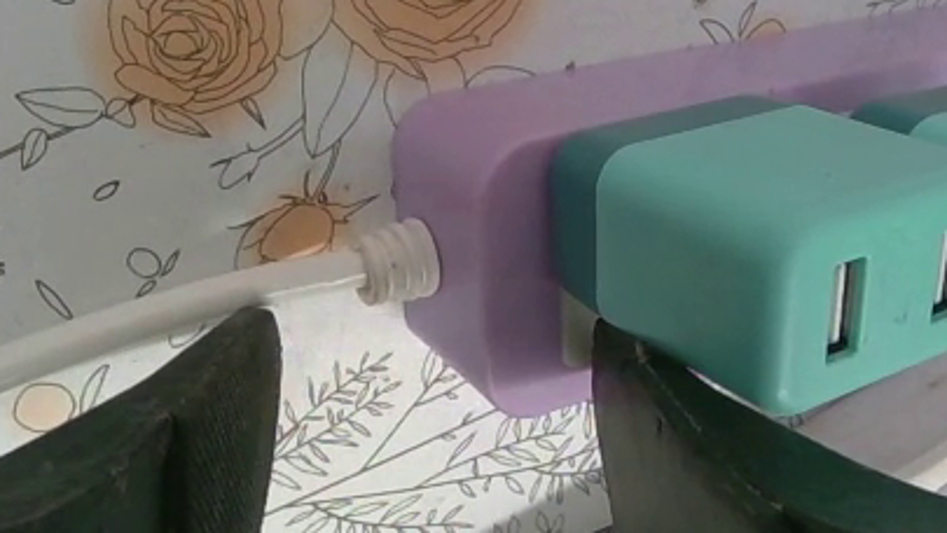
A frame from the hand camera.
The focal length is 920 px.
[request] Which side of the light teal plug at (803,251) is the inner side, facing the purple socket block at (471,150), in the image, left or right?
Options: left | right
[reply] left
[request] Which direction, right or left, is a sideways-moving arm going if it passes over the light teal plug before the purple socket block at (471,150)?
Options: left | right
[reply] left
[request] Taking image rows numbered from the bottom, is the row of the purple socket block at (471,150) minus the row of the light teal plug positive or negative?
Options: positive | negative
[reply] positive
